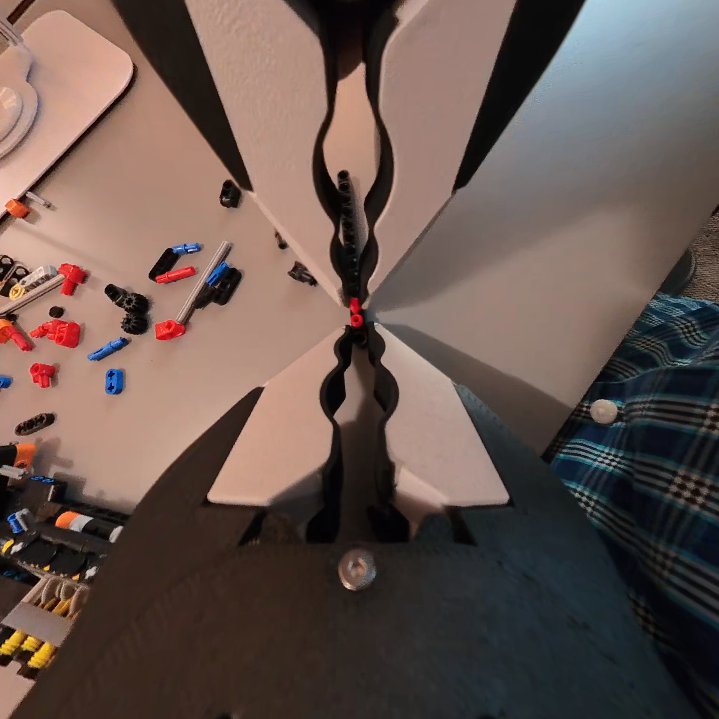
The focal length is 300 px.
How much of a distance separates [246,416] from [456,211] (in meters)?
0.146

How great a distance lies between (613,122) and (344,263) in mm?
160

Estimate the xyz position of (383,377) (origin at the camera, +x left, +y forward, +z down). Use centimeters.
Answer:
(-0.8, 10.2, 0.6)

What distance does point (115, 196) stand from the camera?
0.214 m

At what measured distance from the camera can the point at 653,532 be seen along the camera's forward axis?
0.089m

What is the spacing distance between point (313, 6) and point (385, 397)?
96 mm

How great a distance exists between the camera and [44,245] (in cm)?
21.8

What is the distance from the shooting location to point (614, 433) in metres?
0.119

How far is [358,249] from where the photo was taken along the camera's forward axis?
0.162 m

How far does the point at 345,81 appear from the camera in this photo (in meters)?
0.194

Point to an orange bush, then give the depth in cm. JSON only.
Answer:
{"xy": [16, 208], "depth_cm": 22.2}

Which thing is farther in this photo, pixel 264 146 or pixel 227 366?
pixel 227 366

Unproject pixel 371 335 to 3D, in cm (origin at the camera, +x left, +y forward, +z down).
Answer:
(-0.5, 12.4, -1.0)

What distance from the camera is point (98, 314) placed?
193mm

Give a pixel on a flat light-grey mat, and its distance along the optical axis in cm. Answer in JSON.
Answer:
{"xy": [73, 89], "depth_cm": 24.6}

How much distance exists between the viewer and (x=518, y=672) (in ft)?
0.129

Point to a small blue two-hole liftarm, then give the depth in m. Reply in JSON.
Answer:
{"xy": [113, 381], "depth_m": 0.174}

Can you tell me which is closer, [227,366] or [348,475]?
[348,475]

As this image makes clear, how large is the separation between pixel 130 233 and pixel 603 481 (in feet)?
0.955

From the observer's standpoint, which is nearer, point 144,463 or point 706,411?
point 706,411

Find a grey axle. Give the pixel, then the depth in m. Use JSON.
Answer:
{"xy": [204, 282], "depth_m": 0.177}
